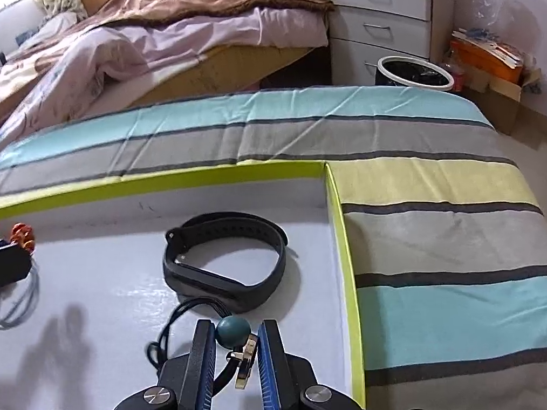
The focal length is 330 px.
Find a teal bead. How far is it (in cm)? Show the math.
Position in the image: (234, 329)
Edge pixels: (225, 347), (240, 316)
Size in the image = sqrt((240 - 225)**2 + (347 - 316)**2) = 34 px
True size ~ 1.3 cm
Distance from the camera = focal length * true size / size in the image = 330 * 1.3 / 34 = 12.6 cm
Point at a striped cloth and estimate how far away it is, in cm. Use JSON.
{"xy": [473, 332], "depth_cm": 12.8}
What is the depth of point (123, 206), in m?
0.214
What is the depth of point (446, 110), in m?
0.236
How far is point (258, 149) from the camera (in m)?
0.245
